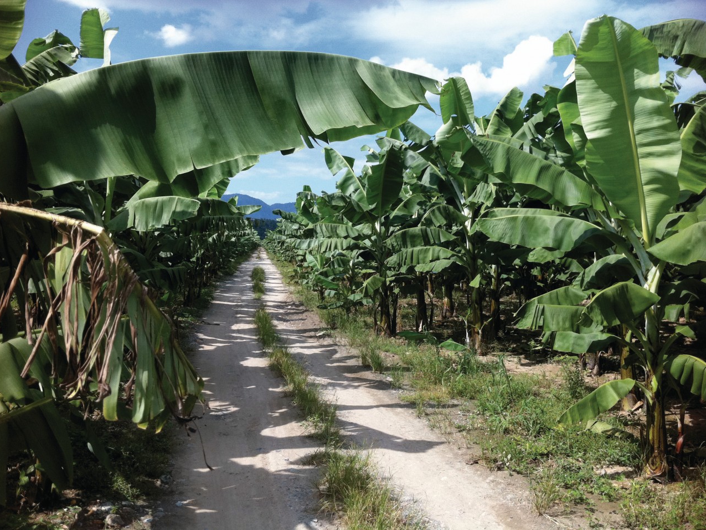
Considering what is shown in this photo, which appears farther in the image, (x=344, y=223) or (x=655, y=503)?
(x=344, y=223)

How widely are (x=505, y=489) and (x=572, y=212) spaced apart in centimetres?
394

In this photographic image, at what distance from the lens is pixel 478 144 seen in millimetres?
5192

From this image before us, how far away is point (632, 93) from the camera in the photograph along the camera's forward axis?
4009mm

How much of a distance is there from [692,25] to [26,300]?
6.62 metres

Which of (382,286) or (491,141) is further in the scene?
(382,286)

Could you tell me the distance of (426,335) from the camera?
9.29 metres

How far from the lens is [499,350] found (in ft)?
32.5

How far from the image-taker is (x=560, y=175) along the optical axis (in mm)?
4938

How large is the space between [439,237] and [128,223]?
530cm

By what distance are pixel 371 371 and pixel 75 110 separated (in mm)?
7258

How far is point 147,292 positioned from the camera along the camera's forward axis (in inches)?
87.3

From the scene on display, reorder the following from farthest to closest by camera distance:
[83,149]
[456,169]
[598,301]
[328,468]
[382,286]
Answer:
1. [382,286]
2. [456,169]
3. [328,468]
4. [598,301]
5. [83,149]

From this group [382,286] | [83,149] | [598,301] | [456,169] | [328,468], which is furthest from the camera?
[382,286]

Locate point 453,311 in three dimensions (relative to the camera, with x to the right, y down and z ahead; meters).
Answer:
(2.97, 1.37, 13.70)

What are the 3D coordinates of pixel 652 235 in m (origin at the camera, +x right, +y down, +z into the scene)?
(2.83, -0.28, 4.36)

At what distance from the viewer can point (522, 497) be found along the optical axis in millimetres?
4517

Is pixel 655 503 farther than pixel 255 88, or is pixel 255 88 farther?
pixel 655 503

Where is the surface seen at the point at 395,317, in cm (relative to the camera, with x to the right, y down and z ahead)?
(105, 131, 1148)

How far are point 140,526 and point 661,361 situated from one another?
4.98 metres

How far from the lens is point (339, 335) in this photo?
12.1 meters

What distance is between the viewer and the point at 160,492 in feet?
15.1

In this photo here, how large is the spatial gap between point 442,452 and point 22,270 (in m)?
4.78
